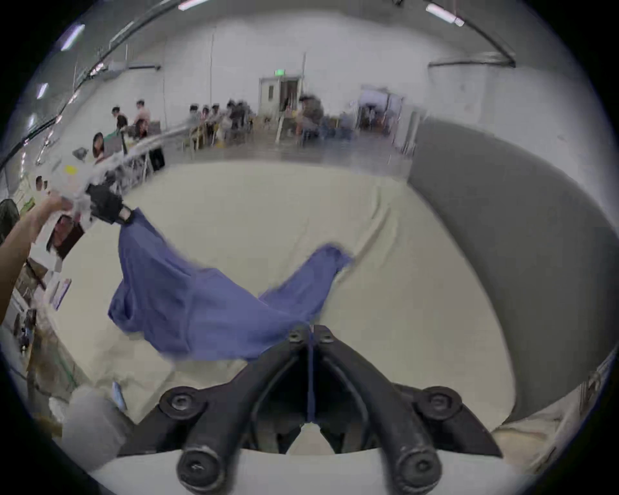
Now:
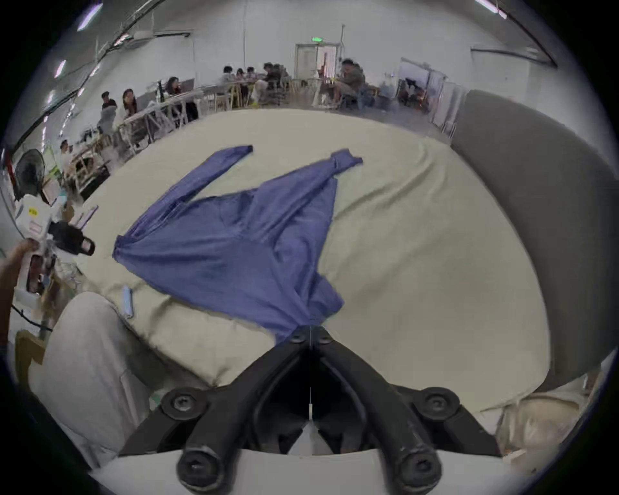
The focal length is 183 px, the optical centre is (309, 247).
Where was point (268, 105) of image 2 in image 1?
[233, 148]
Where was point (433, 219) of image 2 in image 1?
[364, 312]
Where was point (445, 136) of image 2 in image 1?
[405, 159]
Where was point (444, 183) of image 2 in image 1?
[385, 257]
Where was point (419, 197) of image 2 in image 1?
[354, 287]
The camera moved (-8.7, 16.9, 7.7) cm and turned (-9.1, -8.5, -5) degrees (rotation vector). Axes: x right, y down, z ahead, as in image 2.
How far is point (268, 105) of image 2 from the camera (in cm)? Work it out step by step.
In image 1: (233, 148)
Lens distortion: too large to triangulate
Estimated depth ≈ 345.7 cm
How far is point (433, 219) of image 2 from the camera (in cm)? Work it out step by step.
In image 1: (364, 312)
Lens distortion: too large to triangulate
Estimated depth ≈ 34.6 cm
